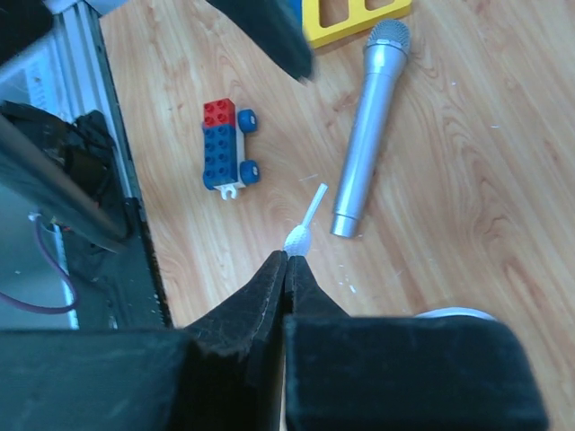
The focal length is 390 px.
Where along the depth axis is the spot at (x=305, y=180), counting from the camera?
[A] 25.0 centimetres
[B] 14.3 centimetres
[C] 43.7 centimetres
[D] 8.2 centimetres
C
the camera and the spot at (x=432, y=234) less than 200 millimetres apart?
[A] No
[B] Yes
A
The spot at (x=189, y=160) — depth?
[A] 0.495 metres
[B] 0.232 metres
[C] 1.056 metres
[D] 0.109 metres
A
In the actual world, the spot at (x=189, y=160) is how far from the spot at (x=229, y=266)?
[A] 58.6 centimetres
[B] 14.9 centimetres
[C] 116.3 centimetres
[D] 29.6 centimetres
B
